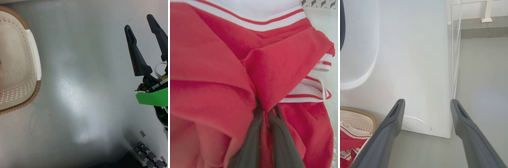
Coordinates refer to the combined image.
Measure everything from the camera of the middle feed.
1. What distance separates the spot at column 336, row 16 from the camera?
5.1 inches
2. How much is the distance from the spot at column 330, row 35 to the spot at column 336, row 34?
0.4 inches
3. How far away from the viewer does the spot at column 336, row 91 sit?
6.3 inches
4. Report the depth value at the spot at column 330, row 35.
5.8 inches
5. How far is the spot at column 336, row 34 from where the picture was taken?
5.7 inches
